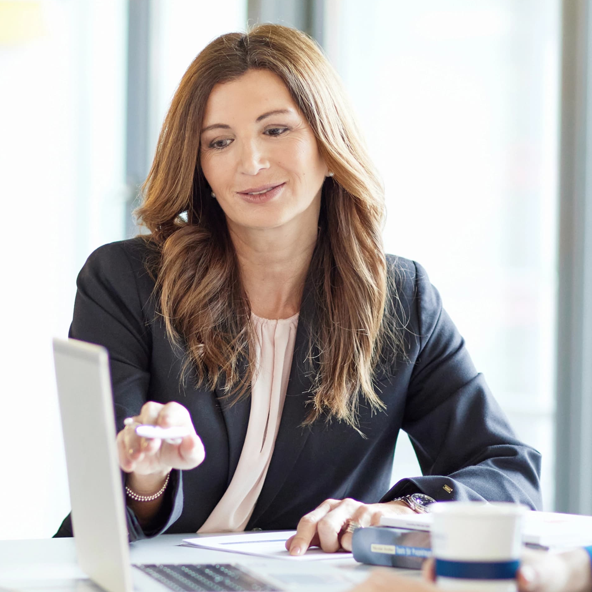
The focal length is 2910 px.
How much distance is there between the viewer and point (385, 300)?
437 cm

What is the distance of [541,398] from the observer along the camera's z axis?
727 cm

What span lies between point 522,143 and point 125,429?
407cm

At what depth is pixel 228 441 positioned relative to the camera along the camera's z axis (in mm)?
4130

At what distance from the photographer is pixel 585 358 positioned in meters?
6.59

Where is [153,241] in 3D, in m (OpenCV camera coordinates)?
(-0.21, -0.08, 4.37)

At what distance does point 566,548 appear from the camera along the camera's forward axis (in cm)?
335

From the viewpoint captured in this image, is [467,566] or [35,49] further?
[35,49]

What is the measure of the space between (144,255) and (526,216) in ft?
10.1

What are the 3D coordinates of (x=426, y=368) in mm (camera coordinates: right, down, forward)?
(195, 108, 4326)

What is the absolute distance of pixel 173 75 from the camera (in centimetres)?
873

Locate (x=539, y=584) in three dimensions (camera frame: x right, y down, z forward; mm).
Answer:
(231, 275, 2768)

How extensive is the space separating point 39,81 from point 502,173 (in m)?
1.26

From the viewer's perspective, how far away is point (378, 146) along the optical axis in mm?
7710

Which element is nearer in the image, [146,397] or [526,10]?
[146,397]

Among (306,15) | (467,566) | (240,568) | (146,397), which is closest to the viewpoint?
(467,566)

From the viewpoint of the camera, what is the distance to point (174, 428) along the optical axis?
10.3ft

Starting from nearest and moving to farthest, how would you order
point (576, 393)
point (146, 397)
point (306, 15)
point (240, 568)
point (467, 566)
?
point (467, 566)
point (240, 568)
point (146, 397)
point (576, 393)
point (306, 15)

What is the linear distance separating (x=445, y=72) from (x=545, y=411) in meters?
0.97

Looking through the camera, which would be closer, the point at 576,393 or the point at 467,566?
the point at 467,566

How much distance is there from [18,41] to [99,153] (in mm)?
1256

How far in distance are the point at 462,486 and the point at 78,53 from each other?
165 inches

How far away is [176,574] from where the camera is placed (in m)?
3.05
